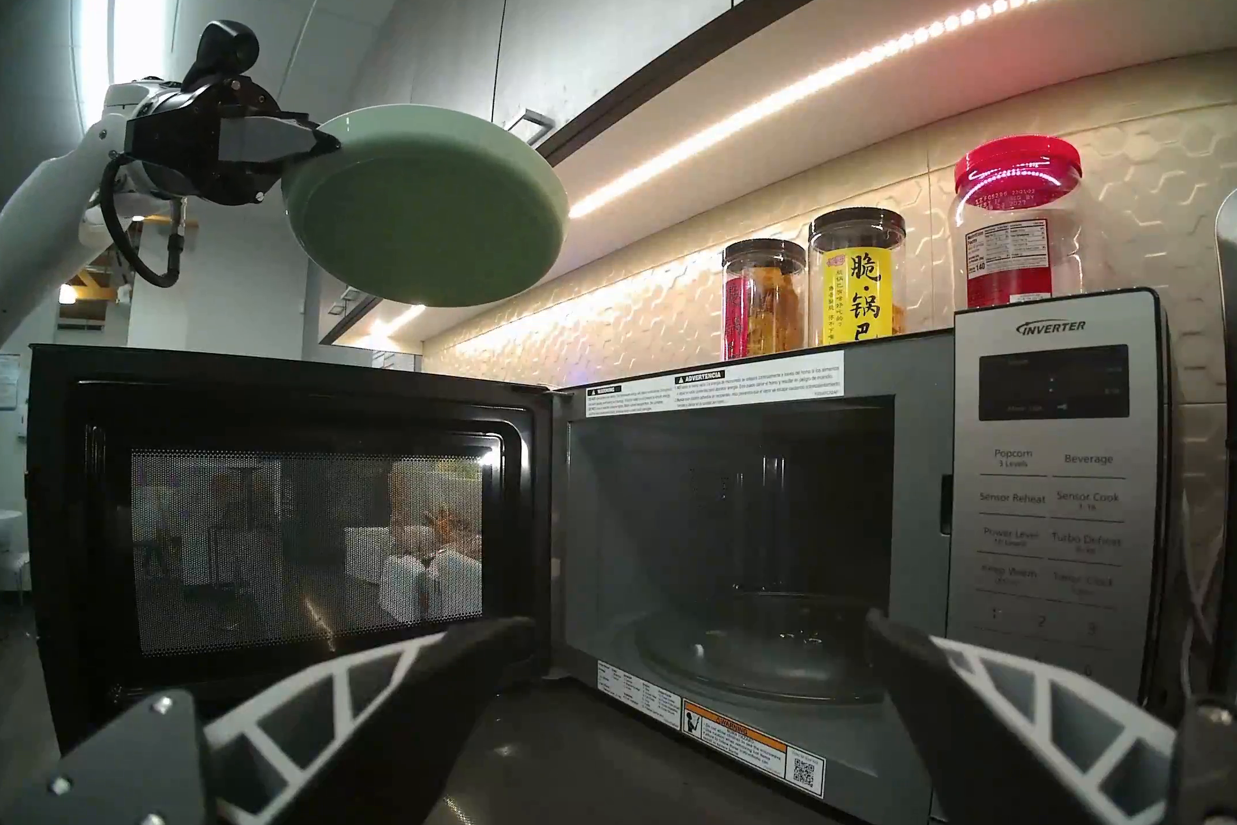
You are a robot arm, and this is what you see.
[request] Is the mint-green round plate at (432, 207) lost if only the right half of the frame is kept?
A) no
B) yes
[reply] B
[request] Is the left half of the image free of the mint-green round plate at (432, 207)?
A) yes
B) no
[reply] B
